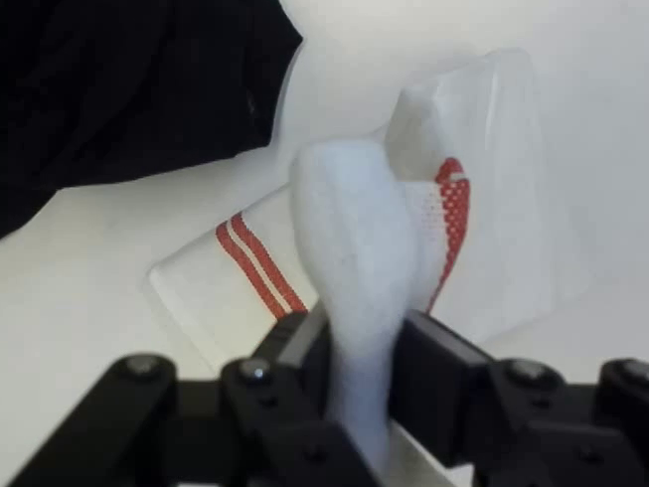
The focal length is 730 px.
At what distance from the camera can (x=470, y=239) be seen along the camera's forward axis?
0.484 metres

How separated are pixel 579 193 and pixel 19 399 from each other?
48.6 centimetres

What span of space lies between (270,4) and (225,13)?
3.1 cm

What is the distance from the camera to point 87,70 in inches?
17.09

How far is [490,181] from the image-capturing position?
47.3cm

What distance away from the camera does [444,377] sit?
0.140 m

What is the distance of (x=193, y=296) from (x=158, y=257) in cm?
4.0

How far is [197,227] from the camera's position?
1.764ft

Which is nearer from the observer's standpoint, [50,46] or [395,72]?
[50,46]

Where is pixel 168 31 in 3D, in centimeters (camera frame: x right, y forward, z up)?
(-9.8, 45.1, 13.3)

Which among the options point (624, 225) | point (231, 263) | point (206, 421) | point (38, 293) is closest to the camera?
point (206, 421)

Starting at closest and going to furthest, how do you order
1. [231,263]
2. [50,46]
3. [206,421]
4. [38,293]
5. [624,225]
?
[206,421] → [50,46] → [624,225] → [231,263] → [38,293]

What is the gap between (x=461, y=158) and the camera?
46.3 cm

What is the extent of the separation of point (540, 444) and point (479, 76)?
15.21 inches

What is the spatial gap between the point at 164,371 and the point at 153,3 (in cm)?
36.4

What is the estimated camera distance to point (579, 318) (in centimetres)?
50.0

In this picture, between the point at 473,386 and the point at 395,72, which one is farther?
the point at 395,72

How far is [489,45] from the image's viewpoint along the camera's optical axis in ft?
1.516

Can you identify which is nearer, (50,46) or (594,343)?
(50,46)

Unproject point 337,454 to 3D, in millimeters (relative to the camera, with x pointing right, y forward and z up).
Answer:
(2, 97, -28)

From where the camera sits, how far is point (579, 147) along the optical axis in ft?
1.539

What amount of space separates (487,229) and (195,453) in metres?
0.382

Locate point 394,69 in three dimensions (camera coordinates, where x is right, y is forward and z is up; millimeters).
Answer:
(43, 478, 111)
